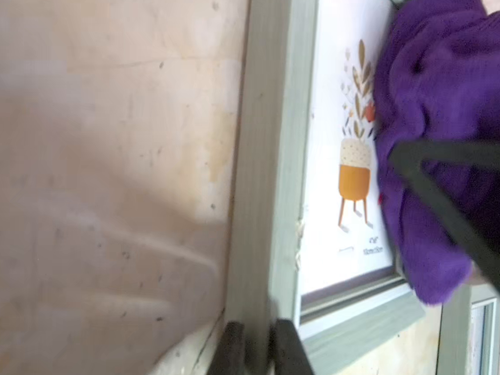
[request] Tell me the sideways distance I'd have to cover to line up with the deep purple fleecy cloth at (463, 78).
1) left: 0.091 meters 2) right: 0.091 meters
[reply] 2
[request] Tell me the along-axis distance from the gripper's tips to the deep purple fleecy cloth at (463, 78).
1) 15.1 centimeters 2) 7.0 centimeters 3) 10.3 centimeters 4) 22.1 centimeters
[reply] 2
